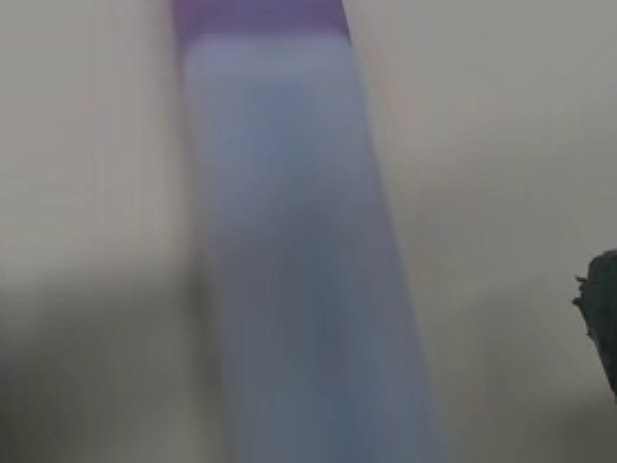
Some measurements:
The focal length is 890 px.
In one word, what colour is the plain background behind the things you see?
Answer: Grey
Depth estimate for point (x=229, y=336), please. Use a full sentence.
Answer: From where the picture was taken, point (x=229, y=336) is about 11.5cm away.
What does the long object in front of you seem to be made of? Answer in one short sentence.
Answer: It seems to be made of plastic.
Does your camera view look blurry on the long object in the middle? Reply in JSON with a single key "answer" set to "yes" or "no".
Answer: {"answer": "yes"}
